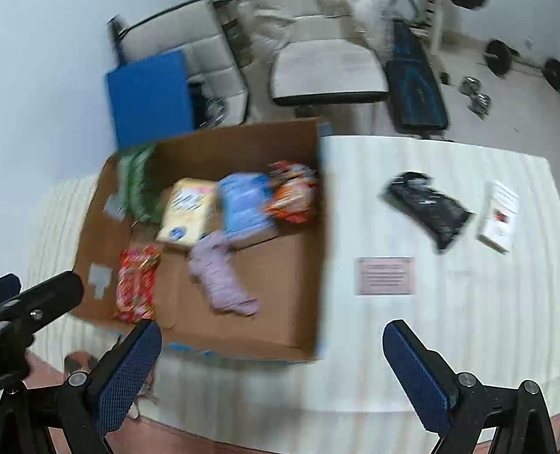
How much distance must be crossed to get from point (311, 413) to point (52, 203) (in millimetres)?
771

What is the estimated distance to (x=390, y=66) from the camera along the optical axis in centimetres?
117.9

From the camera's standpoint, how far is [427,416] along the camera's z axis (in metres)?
0.061

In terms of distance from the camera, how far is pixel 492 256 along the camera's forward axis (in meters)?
0.295

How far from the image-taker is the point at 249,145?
1.106ft

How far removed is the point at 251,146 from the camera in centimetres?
33.8

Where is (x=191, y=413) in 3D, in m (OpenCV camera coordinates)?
(-0.126, 0.266, 0.301)

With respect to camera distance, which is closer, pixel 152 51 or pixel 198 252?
pixel 198 252

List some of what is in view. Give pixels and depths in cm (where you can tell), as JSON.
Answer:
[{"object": "black pouch", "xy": [430, 209], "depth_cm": 31.4}, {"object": "lilac cloth", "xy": [223, 278], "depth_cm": 31.6}, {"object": "red snack pack", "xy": [136, 283], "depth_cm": 34.3}, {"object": "open cardboard box", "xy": [317, 298]}, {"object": "white booklet", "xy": [499, 222], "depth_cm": 30.5}, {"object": "pink card", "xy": [385, 276], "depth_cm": 32.2}]

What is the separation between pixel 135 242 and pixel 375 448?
481 millimetres

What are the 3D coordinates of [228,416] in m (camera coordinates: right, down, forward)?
(-0.069, 0.256, 0.292)

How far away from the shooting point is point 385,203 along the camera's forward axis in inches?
13.98

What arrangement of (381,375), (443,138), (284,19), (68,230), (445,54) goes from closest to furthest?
(381,375), (68,230), (284,19), (443,138), (445,54)

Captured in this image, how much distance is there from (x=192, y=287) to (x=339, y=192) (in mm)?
248

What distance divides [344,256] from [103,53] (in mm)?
1002

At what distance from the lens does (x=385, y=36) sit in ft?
2.820

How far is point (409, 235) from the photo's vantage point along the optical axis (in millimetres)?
333

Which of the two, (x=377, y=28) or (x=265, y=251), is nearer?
(x=265, y=251)
